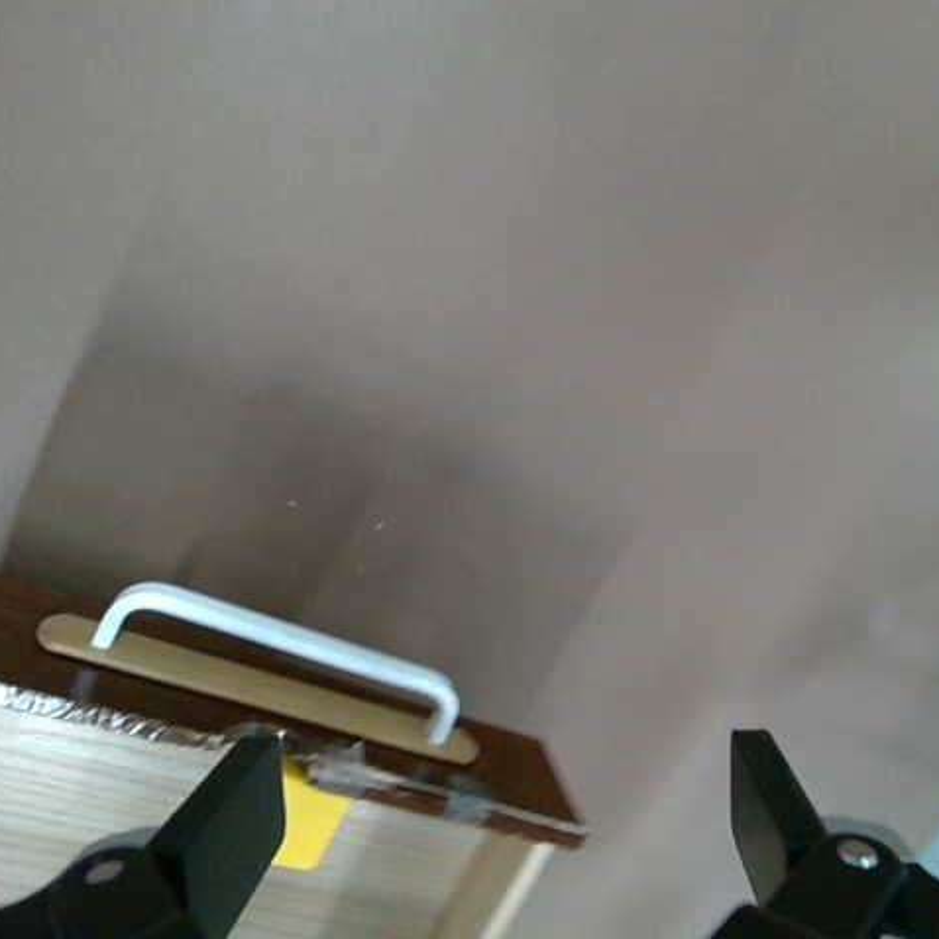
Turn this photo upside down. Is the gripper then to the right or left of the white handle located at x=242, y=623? left
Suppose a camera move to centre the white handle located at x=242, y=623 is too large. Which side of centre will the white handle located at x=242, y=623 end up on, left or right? right
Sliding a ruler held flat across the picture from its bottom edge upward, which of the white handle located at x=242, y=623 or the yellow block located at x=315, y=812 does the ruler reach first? the yellow block
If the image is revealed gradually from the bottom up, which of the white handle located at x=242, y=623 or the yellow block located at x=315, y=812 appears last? the white handle
